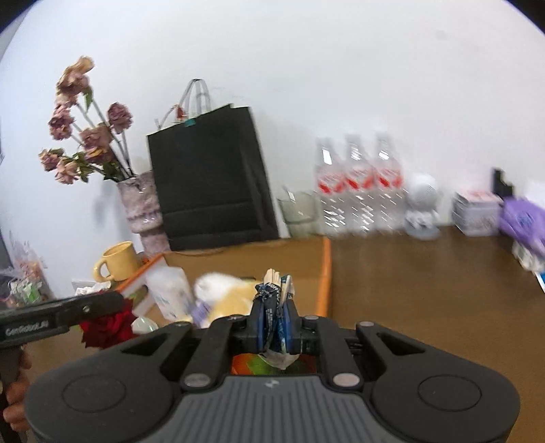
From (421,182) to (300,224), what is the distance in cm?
28.1

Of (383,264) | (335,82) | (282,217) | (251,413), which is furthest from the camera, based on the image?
(282,217)

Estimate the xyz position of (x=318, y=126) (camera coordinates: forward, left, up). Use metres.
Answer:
(0.514, -0.099, 0.264)

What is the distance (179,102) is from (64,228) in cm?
90.2

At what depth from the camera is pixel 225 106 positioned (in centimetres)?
42.9

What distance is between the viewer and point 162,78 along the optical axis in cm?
53.6

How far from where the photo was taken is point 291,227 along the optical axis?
0.574 m

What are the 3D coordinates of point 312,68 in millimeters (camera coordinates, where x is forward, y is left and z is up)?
(456, -86, 391)

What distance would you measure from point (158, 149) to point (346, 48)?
0.488m

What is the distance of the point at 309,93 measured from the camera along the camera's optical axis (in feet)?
1.592

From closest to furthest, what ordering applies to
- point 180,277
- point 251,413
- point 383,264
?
point 251,413
point 180,277
point 383,264

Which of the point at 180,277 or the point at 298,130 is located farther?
the point at 298,130

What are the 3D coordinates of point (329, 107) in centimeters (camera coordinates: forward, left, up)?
(48.8, -12.2, 30.4)

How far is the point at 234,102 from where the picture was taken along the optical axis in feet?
1.747

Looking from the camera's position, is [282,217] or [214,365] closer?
[214,365]

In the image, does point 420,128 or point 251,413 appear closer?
point 251,413

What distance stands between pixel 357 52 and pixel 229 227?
492mm

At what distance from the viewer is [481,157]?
424 mm

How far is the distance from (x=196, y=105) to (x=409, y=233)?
59.9cm

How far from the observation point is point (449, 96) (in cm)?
39.3

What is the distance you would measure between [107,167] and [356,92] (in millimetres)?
647

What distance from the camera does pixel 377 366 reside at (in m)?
0.066

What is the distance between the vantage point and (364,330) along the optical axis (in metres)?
0.084
